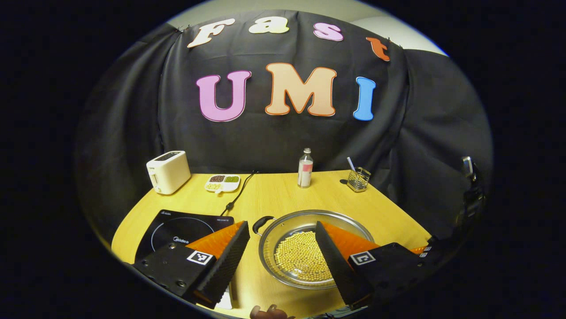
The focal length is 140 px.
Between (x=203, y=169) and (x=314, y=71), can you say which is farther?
(x=203, y=169)

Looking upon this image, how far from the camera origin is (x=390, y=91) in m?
0.54

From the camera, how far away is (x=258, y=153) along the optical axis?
70.0 cm

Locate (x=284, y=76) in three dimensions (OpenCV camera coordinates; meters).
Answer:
(0.004, -0.453, 0.540)

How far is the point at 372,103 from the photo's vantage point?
1.975 ft

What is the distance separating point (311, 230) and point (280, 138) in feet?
1.60

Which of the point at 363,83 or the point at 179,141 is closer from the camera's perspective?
the point at 363,83

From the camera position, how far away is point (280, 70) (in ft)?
1.73

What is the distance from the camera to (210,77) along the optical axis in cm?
53.0

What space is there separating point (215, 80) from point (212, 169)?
544 millimetres

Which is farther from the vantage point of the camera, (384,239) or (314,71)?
(314,71)

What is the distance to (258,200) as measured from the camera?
49.8 cm

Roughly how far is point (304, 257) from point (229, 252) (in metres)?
0.25

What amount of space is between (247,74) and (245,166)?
1.751 feet

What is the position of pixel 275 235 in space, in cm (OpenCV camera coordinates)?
(-1.9, 18.9, 28.7)

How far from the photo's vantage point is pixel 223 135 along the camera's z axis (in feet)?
2.17

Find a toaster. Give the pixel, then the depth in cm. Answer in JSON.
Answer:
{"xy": [168, 172], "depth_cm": 45.2}

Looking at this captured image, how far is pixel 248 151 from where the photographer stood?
696 millimetres
